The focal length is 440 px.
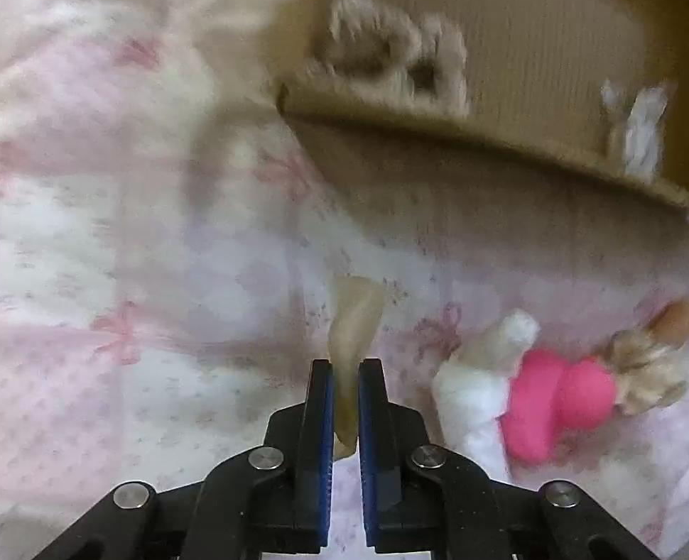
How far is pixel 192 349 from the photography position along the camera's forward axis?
148 mm

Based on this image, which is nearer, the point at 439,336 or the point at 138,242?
the point at 138,242

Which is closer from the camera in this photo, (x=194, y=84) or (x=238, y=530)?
(x=238, y=530)

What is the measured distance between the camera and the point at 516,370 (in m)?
0.149

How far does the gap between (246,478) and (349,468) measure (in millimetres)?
89

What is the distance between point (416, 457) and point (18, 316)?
0.149m

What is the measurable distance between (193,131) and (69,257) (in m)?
0.068

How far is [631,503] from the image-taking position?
173 mm

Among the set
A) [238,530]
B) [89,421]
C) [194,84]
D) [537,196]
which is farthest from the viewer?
[537,196]

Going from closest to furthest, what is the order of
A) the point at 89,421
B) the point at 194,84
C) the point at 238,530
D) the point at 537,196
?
the point at 238,530 < the point at 89,421 < the point at 194,84 < the point at 537,196

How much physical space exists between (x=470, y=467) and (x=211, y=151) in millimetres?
135

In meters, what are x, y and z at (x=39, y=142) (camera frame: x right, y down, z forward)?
(-0.122, -0.053, 0.137)

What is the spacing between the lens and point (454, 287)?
17.2 centimetres

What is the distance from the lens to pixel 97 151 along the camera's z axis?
143 millimetres

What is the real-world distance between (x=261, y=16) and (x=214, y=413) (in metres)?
0.169

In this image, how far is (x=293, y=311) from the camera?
15.6cm

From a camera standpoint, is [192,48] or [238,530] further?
[192,48]

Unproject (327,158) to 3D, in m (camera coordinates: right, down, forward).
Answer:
(-0.007, -0.047, 0.166)

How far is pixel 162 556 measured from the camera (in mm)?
64

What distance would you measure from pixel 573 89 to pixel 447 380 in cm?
16.5

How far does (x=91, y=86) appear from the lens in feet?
0.465

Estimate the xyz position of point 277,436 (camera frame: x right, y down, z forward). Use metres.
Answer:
(-0.015, 0.035, 0.094)

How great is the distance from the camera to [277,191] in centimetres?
15.9
